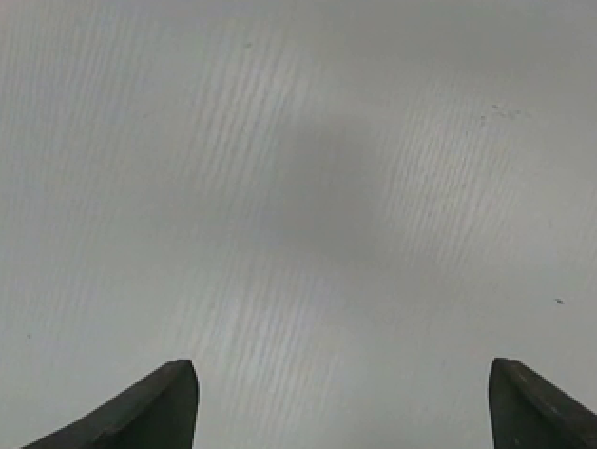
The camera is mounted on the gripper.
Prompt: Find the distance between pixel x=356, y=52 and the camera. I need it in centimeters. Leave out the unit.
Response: 38.2

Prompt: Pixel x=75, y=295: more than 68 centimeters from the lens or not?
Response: no

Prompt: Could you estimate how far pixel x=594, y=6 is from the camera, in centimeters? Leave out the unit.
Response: 37.3

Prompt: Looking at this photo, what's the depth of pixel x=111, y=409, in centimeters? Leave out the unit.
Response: 11.4

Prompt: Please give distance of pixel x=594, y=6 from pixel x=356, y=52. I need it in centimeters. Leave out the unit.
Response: 12.2

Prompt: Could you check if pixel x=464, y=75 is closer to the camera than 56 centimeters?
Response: yes

